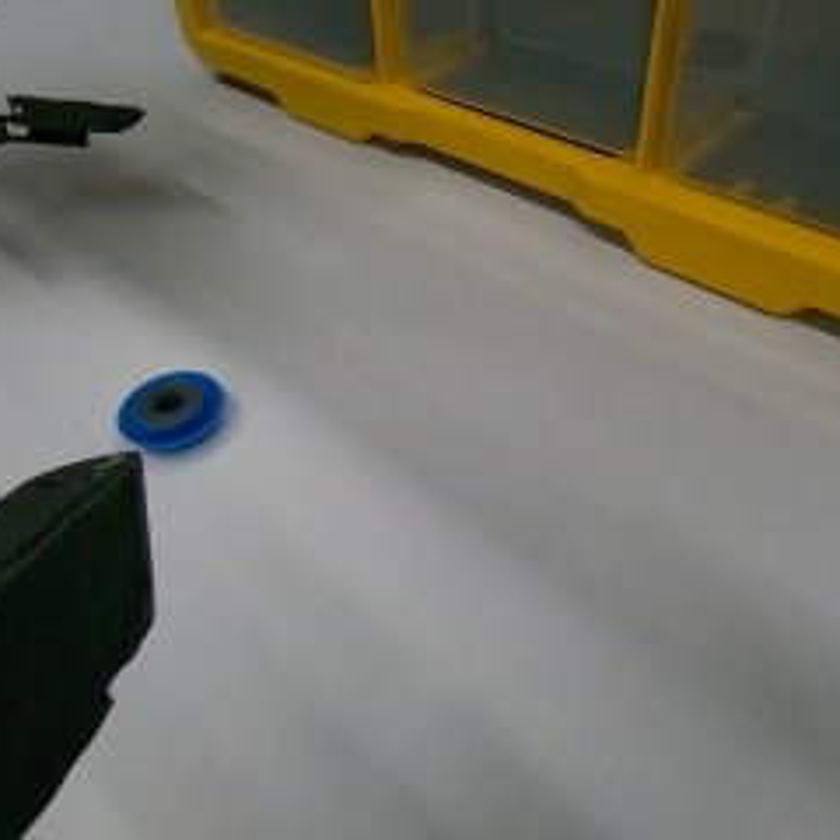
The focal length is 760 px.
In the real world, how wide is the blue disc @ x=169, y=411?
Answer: About 28 millimeters
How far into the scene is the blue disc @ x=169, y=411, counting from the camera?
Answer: About 217 millimeters
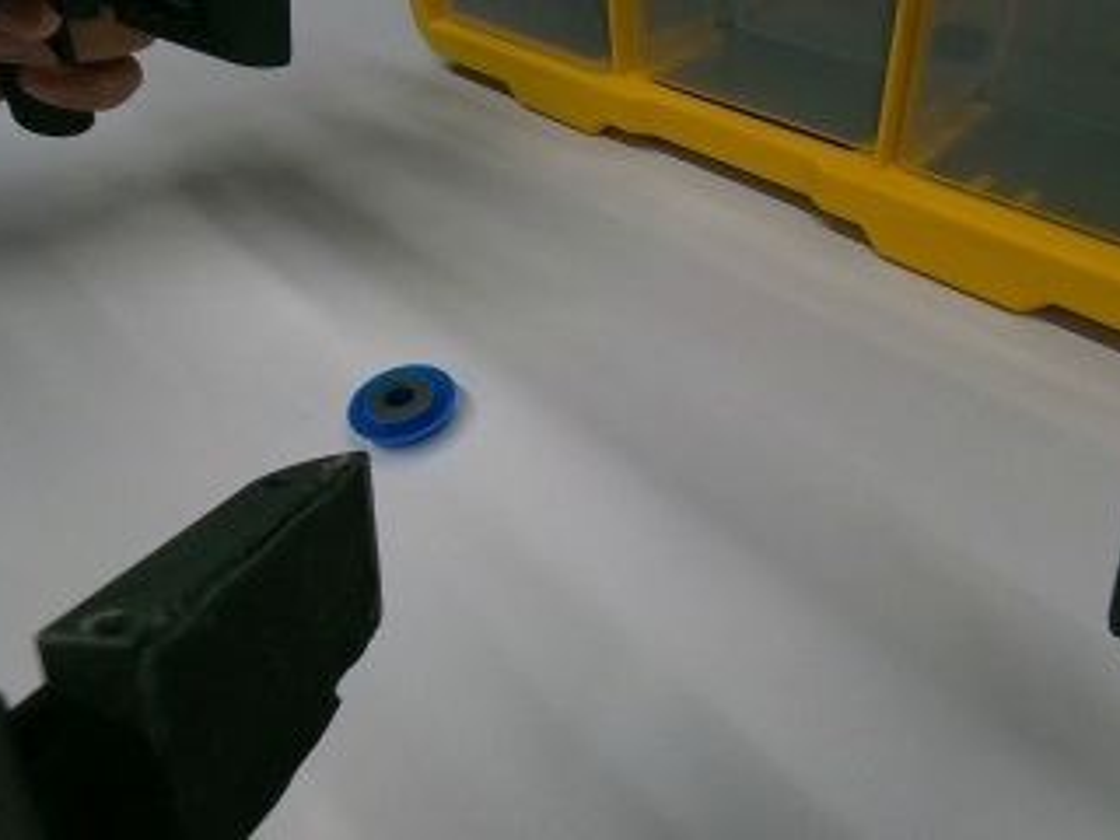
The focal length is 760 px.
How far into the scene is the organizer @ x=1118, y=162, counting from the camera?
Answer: About 201 millimeters
